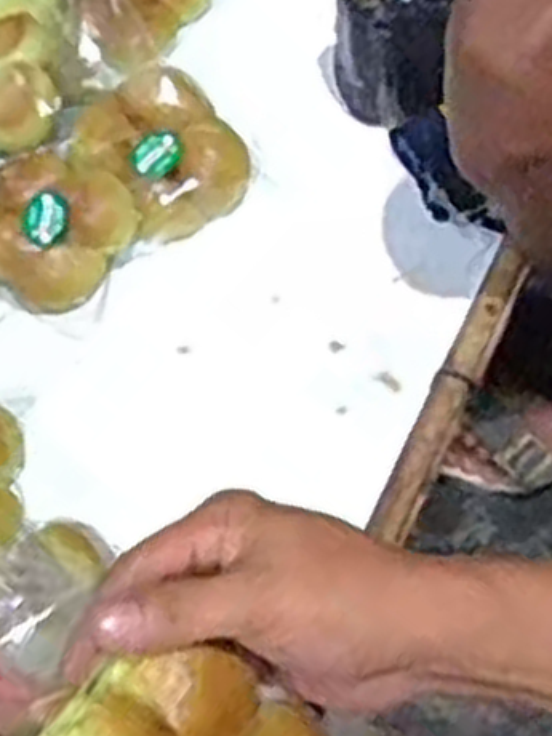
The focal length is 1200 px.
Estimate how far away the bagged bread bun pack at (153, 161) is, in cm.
87.2
